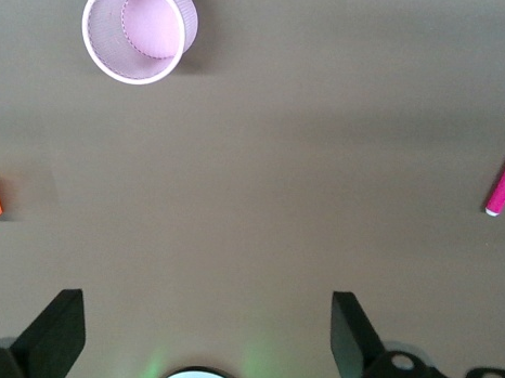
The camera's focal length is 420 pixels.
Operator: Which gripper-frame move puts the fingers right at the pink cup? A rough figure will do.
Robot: 4in to the left, 7in up and 12in forward
